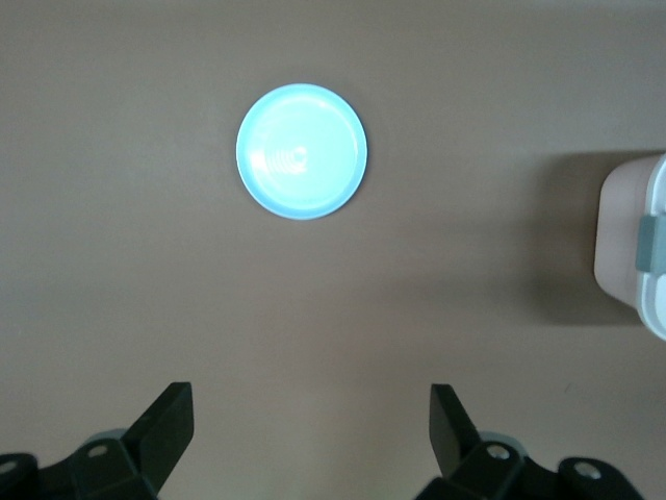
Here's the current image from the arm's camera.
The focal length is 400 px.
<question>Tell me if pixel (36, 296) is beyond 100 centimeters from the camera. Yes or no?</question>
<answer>No</answer>
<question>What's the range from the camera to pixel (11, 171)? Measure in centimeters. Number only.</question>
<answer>60.2</answer>
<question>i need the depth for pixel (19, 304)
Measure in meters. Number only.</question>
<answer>0.636</answer>
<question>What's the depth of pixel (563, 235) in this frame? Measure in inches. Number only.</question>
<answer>23.3</answer>
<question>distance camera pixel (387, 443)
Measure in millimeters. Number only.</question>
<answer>653</answer>
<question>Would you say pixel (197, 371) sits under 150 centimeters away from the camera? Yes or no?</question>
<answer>Yes</answer>
